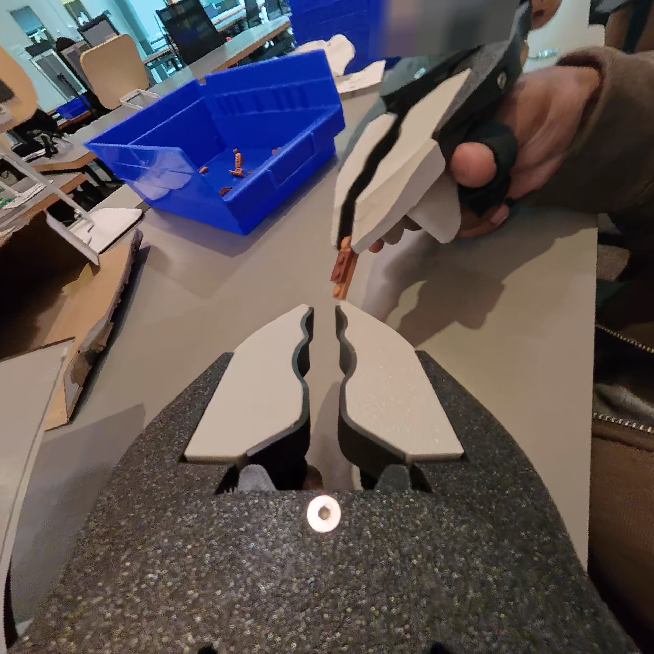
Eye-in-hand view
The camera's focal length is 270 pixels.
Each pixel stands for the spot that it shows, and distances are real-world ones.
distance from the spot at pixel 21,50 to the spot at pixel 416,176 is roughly 815.3 cm
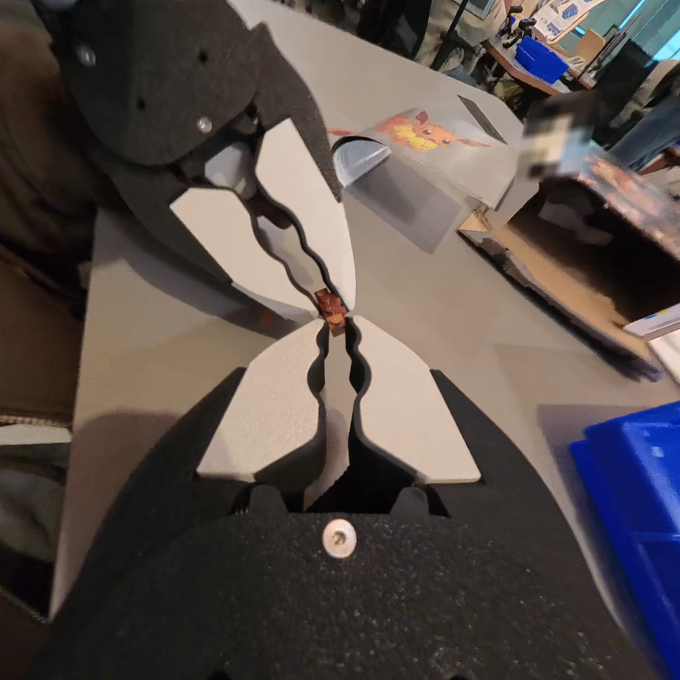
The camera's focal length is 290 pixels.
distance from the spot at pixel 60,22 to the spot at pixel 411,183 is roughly 31.7 cm
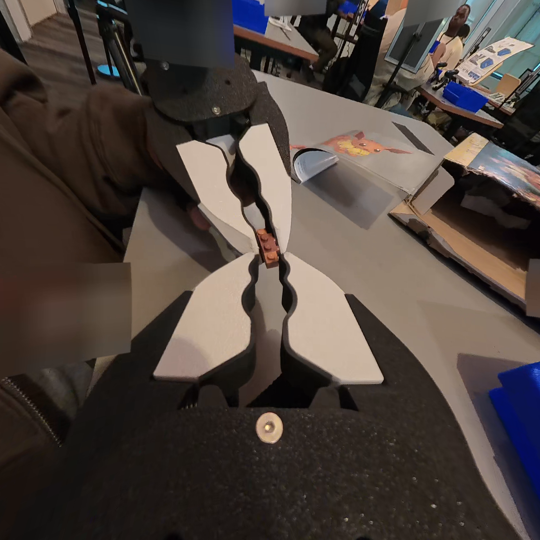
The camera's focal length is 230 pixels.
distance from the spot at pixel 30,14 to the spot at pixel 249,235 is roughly 405.9 cm
